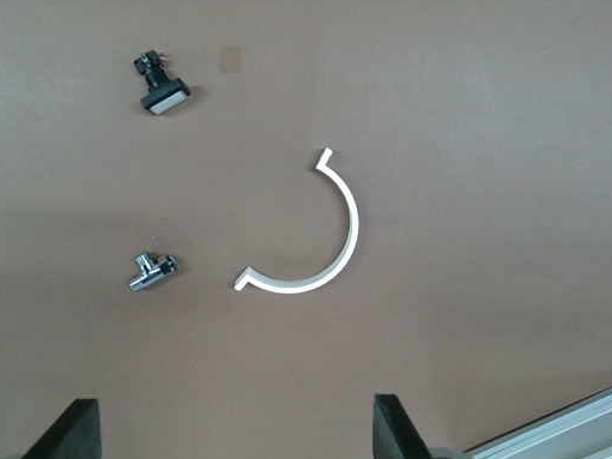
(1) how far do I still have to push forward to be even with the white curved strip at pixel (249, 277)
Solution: 0.387 metres.
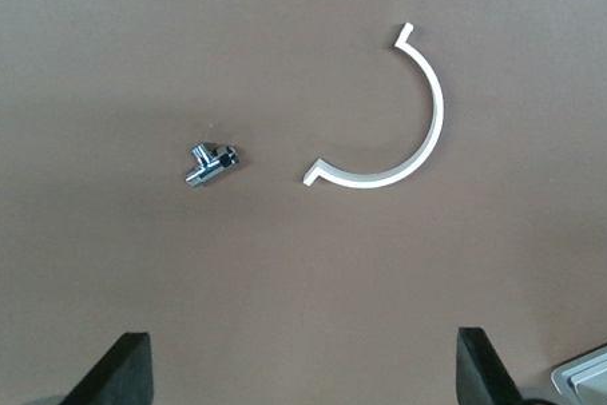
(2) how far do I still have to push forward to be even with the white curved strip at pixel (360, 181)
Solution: 0.388 metres.
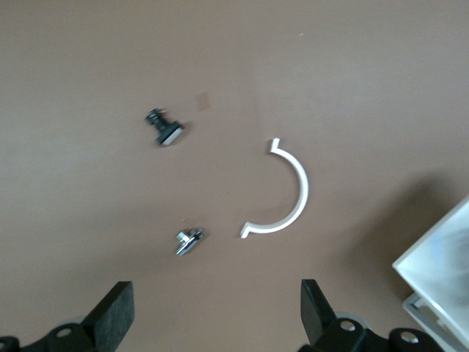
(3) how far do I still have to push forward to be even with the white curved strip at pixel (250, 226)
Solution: 0.373 metres.
